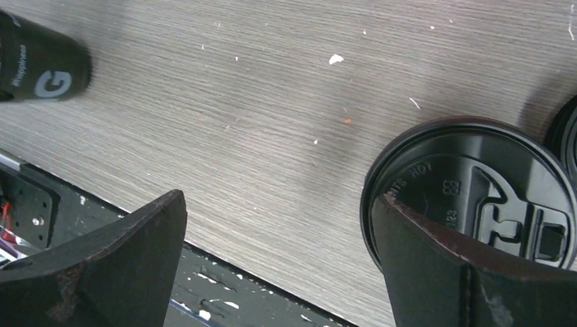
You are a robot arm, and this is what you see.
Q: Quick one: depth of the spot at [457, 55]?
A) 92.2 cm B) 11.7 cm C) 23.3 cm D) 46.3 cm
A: C) 23.3 cm
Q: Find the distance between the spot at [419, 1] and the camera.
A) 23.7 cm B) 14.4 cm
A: A) 23.7 cm
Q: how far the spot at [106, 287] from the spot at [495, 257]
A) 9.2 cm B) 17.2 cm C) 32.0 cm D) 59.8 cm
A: A) 9.2 cm
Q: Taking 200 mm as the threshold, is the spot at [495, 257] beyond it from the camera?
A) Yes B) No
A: B) No
